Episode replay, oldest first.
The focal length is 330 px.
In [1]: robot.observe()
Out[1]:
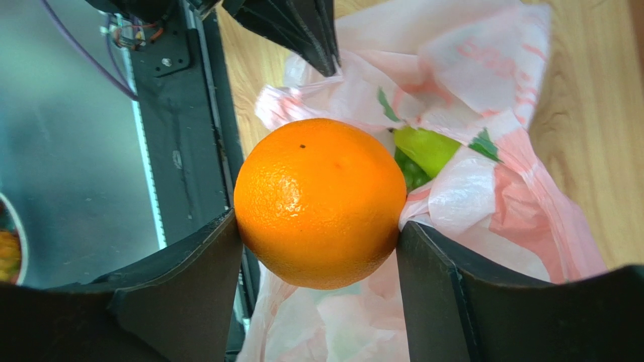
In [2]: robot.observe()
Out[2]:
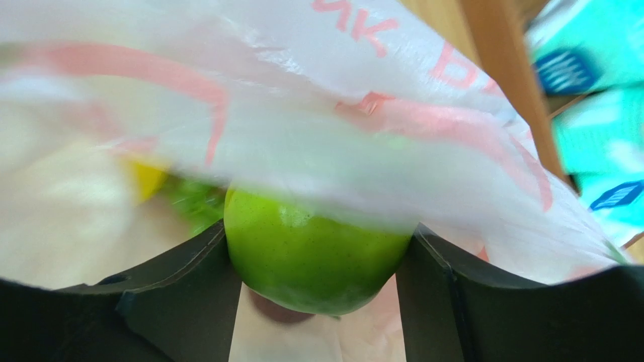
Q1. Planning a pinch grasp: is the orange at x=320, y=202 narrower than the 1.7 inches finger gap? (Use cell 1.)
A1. Nope.

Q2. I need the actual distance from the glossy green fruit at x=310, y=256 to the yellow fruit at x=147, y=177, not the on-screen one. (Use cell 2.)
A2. The distance is about 7.6 inches.

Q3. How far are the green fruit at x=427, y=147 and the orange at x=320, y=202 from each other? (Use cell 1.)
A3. ~7.1 inches

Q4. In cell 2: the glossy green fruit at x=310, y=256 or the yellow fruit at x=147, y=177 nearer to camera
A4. That would be the glossy green fruit.

